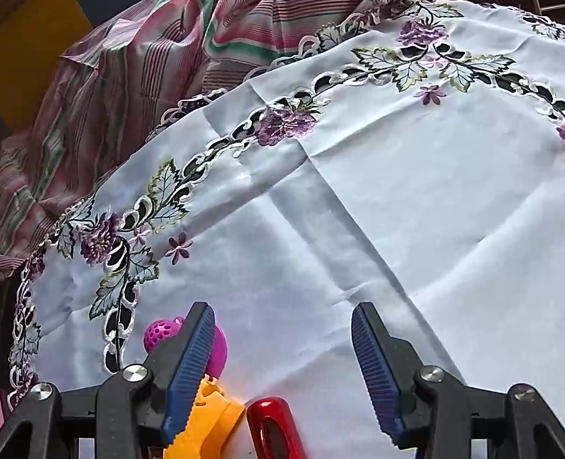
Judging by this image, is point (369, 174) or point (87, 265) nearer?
point (369, 174)

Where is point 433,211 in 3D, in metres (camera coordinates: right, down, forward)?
(0.103, -0.012, 0.210)

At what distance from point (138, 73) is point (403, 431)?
0.497 m

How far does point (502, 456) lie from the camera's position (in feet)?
0.179

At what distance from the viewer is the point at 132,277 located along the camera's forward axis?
0.283 meters

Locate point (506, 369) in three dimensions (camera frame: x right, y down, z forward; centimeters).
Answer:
(12.2, 7.8, 14.0)

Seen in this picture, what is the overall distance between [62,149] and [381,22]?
0.599 metres

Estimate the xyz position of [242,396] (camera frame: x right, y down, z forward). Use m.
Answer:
(-0.025, 0.106, 0.191)

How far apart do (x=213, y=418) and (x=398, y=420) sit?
13.6 cm

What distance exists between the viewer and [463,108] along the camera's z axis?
0.244 m

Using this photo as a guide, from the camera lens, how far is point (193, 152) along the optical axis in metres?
0.344

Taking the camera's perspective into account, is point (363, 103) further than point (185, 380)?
Yes

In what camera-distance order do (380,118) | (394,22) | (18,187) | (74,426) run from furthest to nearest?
(18,187) > (394,22) > (380,118) > (74,426)

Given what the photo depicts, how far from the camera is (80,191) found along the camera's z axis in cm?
52.9

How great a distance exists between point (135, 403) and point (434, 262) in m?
0.182

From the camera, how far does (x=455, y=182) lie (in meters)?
0.214

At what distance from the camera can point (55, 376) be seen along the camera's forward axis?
0.249 m

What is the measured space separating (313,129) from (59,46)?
765 millimetres

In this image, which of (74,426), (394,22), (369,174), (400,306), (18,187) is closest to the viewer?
(74,426)

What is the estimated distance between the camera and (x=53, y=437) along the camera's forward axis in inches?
2.01

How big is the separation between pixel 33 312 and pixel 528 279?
482 mm

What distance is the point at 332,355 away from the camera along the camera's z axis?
0.187 meters

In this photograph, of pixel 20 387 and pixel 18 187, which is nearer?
pixel 20 387
